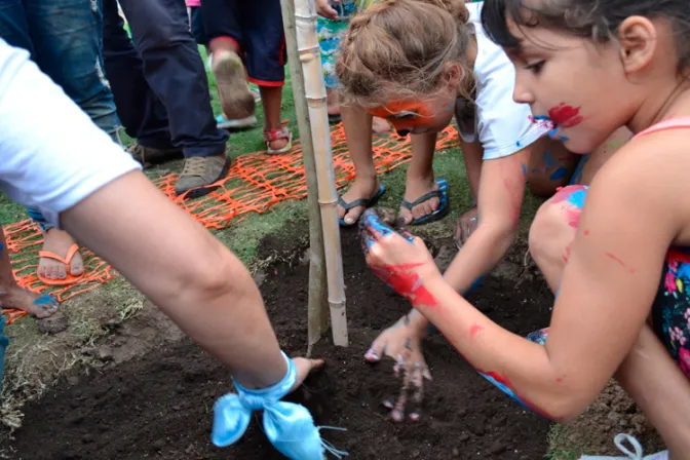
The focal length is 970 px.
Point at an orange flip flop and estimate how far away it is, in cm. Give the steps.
Location: (67, 266)
Opposite edges: (52, 284), (75, 242)
Size in the image = √((75 - 52)² + (284 - 242)²) = 48 px
Real size ≈ 10.1 cm
Depth = focal length × real size / size in the image = 970 × 10.1 / 48 = 204.1 cm
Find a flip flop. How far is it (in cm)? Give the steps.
Location: (359, 203)
Opposite edges: (338, 219), (385, 188)
Size in the image = √((385 - 338)² + (219 - 188)²) = 56 px
Real size ≈ 13.0 cm
Depth = focal length × real size / size in the image = 970 × 13.0 / 56 = 225.2 cm
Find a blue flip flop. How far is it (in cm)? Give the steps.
Location: (426, 198)
Opposite edges: (410, 223), (447, 190)
Size in the image = √((447 - 410)² + (223 - 190)²) = 50 px
Real size ≈ 11.0 cm
Depth = focal length × real size / size in the image = 970 × 11.0 / 50 = 213.4 cm
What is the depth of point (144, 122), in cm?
268.3
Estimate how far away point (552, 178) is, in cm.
200.9
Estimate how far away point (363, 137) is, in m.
2.18
